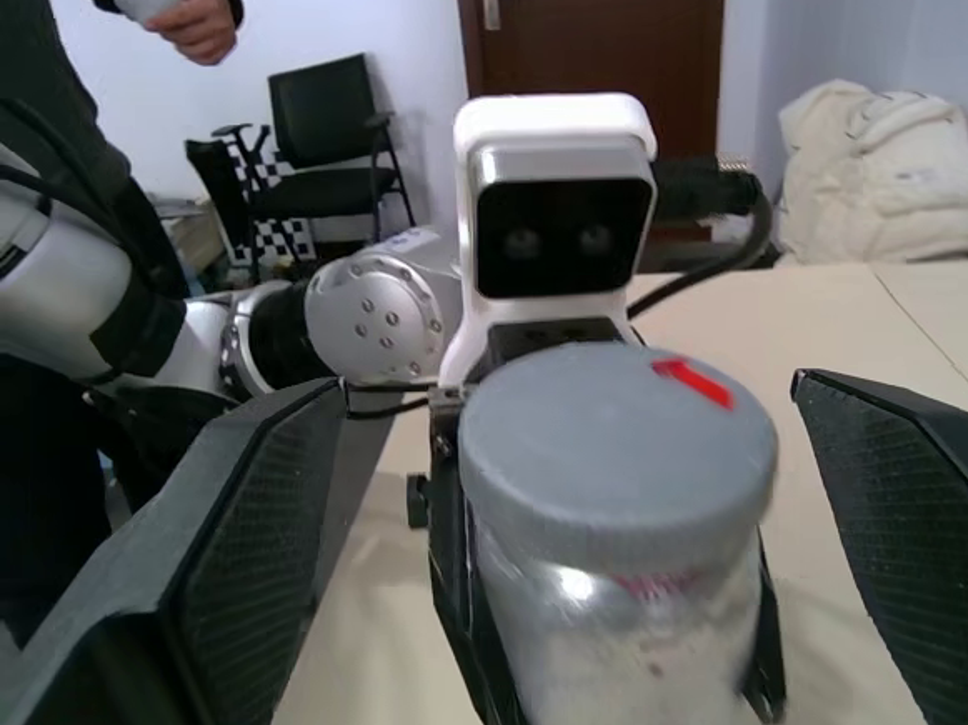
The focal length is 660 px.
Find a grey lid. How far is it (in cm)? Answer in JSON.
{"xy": [602, 464], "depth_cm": 8.6}
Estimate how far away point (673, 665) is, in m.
0.09
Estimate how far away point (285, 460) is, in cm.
7.8
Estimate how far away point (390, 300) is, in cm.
27.5
